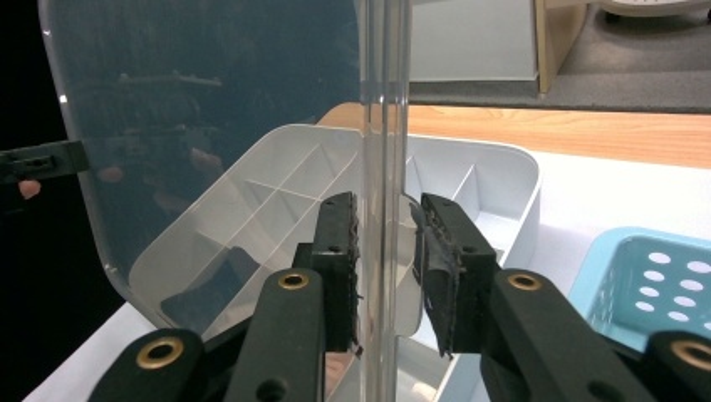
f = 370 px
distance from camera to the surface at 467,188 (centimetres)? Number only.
29.7
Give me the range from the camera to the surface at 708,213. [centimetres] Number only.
26.2
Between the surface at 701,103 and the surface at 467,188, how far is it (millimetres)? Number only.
1252
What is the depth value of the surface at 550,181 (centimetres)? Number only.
33.5
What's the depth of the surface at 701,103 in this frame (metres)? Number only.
1.076
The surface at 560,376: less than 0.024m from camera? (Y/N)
N
